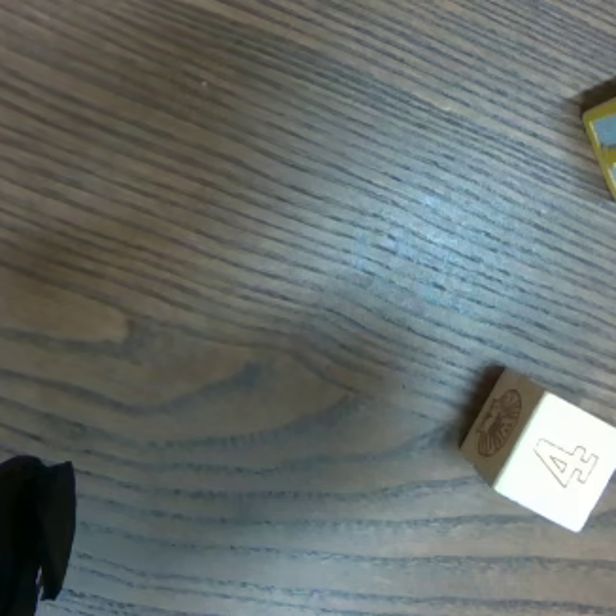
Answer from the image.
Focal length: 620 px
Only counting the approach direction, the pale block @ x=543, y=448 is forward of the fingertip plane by 0.06 m.
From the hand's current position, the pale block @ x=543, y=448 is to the right.
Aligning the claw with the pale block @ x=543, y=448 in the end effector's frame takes 0.05 m to the right and 0.04 m down.
